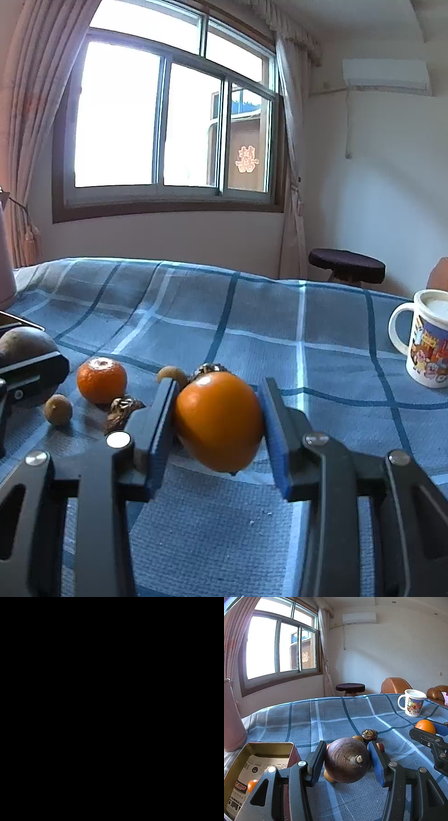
> depth from camera for the dark purple round fruit seen at <347, 762>
Options: 0.08m | 0.04m | 0.16m
0.08m
> How far does the blue plaid desk seen at <328, 716> lie from the point of view of this shot?
Options: 0.59m | 0.37m | 1.51m | 0.94m
0.37m
> What's the depth to point <360, 716>?
Options: 1.32m | 2.45m | 0.38m | 0.71m
0.38m
> please estimate depth for point <325, 639>
Options: 2.01m | 3.54m
2.01m
